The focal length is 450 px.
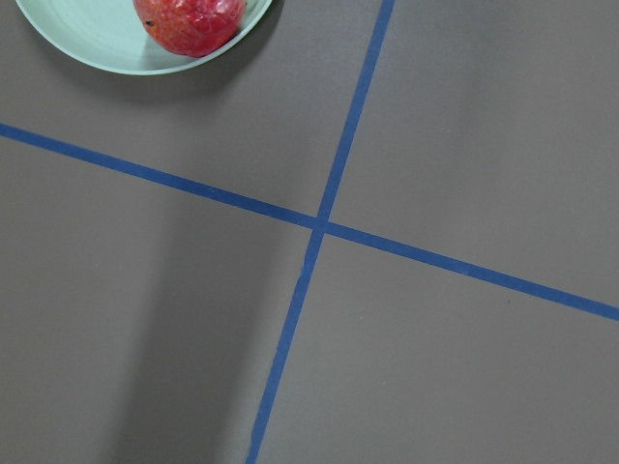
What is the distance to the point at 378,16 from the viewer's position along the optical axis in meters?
0.367

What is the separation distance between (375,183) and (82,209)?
0.794ft

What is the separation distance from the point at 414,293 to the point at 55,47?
360 millimetres

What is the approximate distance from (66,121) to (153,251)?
0.131 meters

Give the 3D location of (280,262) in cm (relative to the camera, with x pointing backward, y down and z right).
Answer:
(-36.4, 2.6, -2.4)

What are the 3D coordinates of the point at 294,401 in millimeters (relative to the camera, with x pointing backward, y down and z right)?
(-363, 139, -12)

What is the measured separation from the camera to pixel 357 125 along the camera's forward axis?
36.6cm

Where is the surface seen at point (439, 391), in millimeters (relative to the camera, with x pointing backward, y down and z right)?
(-361, 131, 105)

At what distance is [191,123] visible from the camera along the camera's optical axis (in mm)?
367

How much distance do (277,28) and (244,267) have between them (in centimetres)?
19.9

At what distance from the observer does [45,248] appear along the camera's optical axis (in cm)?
36.7

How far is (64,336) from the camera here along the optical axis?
1.201 feet

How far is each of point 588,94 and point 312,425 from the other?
1.155ft

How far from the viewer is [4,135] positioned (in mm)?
370

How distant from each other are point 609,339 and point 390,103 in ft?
0.859

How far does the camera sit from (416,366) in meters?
0.362

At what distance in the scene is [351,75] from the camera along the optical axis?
0.366 meters

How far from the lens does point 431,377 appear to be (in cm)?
36.2
